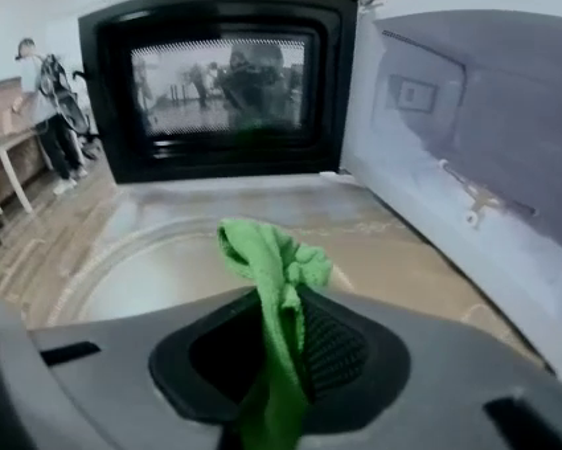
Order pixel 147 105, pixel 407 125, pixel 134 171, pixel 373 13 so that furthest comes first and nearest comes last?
pixel 407 125 → pixel 134 171 → pixel 147 105 → pixel 373 13

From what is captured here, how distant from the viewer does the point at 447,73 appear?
218mm

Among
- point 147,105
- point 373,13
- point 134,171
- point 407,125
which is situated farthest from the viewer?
point 407,125

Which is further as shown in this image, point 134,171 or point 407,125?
point 407,125

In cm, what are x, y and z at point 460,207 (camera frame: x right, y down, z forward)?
(20.6, -1.2, 18.1)

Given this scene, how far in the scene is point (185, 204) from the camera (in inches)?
9.57

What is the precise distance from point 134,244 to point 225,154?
0.16 metres

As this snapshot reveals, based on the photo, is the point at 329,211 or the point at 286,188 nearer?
the point at 329,211

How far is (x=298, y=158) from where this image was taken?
271 millimetres

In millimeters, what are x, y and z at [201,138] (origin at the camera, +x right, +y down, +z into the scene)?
(-109, -114, 240)

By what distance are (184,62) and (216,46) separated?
0.04 metres

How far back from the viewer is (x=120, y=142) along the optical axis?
0.690 ft

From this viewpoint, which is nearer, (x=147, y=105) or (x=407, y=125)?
(x=147, y=105)

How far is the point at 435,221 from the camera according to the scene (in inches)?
6.79

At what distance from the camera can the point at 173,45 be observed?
15.4 centimetres

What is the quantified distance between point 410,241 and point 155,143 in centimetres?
34.4

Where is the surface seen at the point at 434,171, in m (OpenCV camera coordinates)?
(0.246, -0.076, 0.262)

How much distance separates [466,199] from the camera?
195mm

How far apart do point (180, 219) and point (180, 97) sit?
0.15m

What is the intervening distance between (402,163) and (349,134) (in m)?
0.10

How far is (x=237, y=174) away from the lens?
274 mm

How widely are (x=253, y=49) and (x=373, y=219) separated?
0.827 ft

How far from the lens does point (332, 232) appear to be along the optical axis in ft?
0.70
